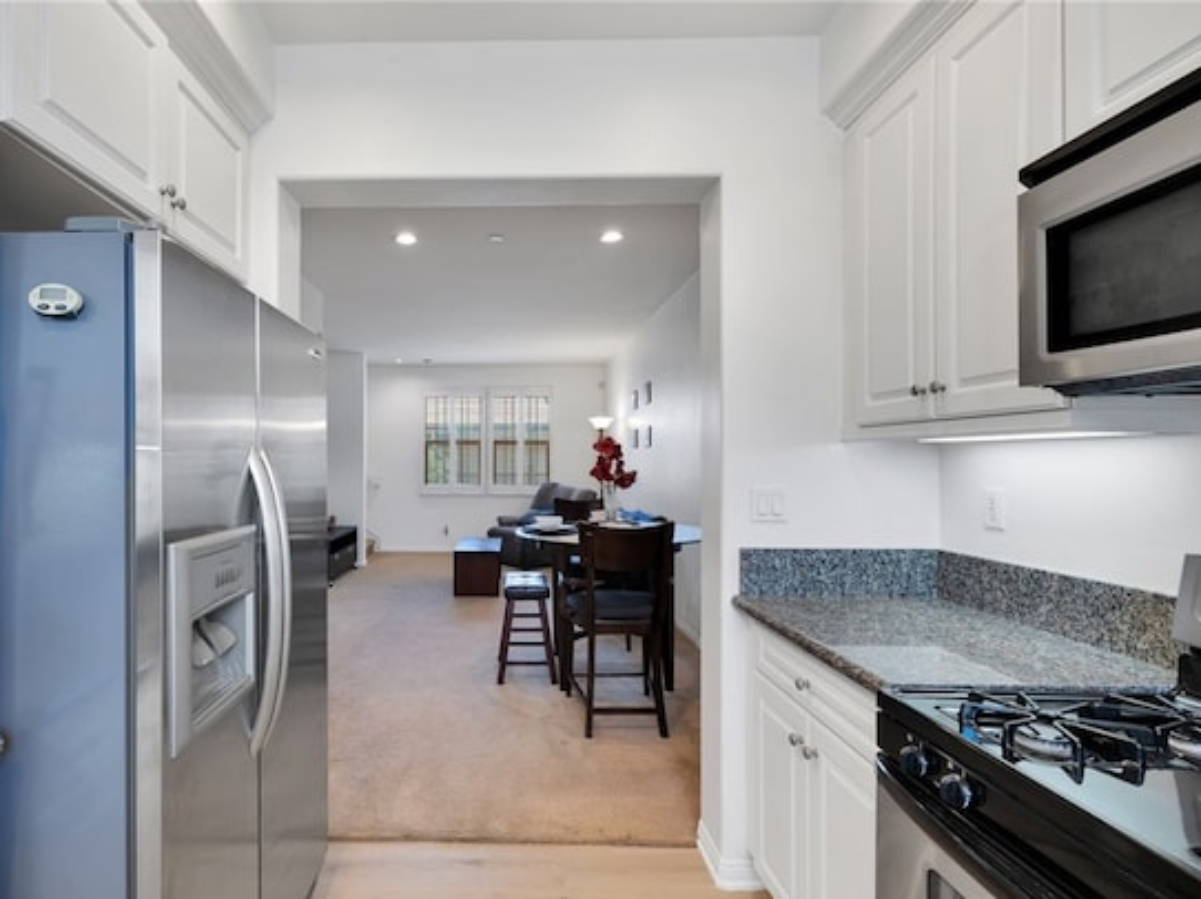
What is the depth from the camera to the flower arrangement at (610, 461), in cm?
396.9
